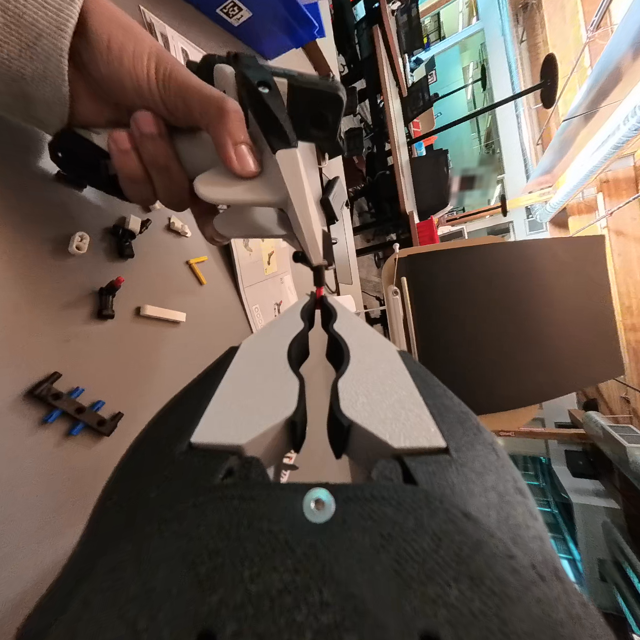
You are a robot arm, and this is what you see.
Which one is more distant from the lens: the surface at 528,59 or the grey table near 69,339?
surface at 528,59
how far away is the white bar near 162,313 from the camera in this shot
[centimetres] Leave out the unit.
23.0
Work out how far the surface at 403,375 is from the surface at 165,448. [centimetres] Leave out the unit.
6.7
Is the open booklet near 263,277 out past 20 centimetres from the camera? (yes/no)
yes
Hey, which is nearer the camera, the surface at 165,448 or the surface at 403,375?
surface at 165,448
